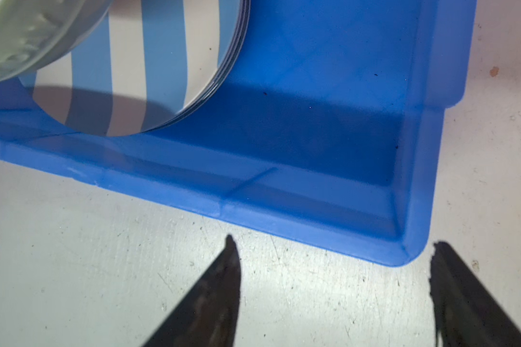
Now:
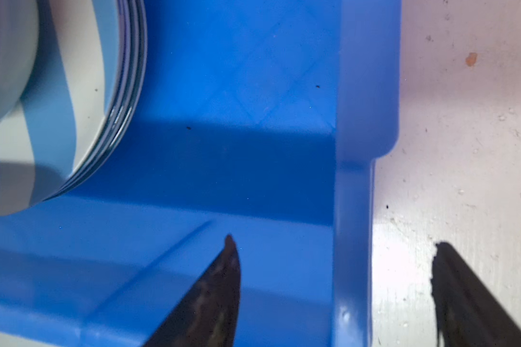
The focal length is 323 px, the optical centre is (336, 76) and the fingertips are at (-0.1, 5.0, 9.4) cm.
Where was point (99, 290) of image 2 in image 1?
[220, 186]
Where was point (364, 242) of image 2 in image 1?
[434, 163]
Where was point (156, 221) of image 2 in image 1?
[240, 158]
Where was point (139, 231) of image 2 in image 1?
[227, 163]
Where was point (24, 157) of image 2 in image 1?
[138, 94]
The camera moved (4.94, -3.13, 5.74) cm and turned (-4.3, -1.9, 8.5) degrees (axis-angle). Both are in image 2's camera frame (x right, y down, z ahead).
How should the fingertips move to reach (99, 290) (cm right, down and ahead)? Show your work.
Match in image 1: (220, 186)
Lens distortion: small
Without the rotation = (220, 186) rotated by (4.3, 1.9, -8.5) degrees = (250, 173)
Shift in x = 250 - 99 = 151 px
Pixels from centre = 250 - 336 = -86 px
Depth = (focal length * move right - pixels from centre * move ahead) / shift = (323 * 4.94 - (-86) * 5.74) / 151 = (1595.62 - (-493.64)) / 151 = 2089.26 / 151 = 13.8 cm
Right of the camera ≈ -10.1 cm
Down from the camera ≈ 8.6 cm
From the fingertips = (right, down, depth) - fingertips = (-10.1, 8.6, 13.8) - (-0.1, 5.0, 9.4) = (-10.0, 3.6, 4.4) cm
If I closed now, would that point be between the fingertips? no
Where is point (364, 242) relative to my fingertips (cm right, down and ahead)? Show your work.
Match in image 1: (434, 163)
Lens distortion: small
Without the rotation = (434, 163) rotated by (4.3, 1.9, -8.5) degrees = (454, 122)
Shift in y = 122 - 242 = -120 px
Pixels from centre = 122 - 76 = 46 px
Depth = (focal length * move down - pixels from centre * move ahead) / shift = (323 * (-3.13) - 46 * 5.74) / (-120) = (-1010.99 - 264.04) / (-120) = -1275.03 / (-120) = 10.6 cm
Right of the camera ≈ 0.9 cm
Down from the camera ≈ 5.1 cm
From the fingertips = (right, down, depth) - fingertips = (0.9, 5.1, 10.6) - (-0.1, 5.0, 9.4) = (1.0, 0.1, 1.2) cm
If I closed now, would that point be between the fingertips? maybe
